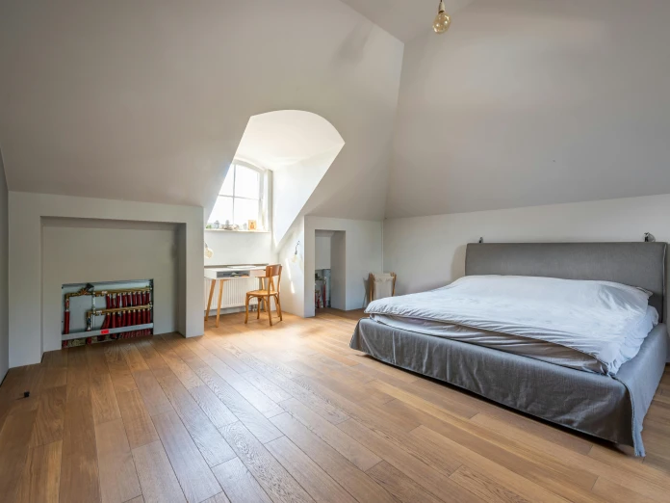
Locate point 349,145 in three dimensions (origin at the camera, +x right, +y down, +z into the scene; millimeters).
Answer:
(178, -1266, 3810)

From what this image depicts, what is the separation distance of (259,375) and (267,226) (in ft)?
9.86

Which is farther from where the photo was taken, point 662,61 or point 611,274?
point 611,274

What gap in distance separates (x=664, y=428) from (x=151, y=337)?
4.54 m

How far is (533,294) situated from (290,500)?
3.03m

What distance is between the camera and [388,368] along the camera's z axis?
2885mm

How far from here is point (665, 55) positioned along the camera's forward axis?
2313 millimetres

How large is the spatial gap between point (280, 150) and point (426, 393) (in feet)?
11.4

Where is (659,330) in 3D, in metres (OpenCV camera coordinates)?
(2.83, 0.68, 2.80)

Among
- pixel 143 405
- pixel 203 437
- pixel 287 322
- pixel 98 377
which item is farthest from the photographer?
pixel 287 322

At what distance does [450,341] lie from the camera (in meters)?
2.54

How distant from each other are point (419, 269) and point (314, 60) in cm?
353

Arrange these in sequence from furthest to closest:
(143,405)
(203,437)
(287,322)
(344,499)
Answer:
(287,322)
(143,405)
(203,437)
(344,499)

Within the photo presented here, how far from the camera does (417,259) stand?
5244 millimetres

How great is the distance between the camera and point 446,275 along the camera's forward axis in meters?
4.87

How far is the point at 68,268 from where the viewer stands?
10.9 ft

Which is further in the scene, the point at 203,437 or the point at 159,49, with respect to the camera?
the point at 159,49

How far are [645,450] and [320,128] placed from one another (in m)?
3.55

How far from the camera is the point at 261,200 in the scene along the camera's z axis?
529 cm

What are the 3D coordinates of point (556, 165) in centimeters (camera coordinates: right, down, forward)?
(237, -92, 343)

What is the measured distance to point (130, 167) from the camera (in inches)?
118

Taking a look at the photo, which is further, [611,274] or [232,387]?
[611,274]

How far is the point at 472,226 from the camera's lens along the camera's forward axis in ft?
15.1
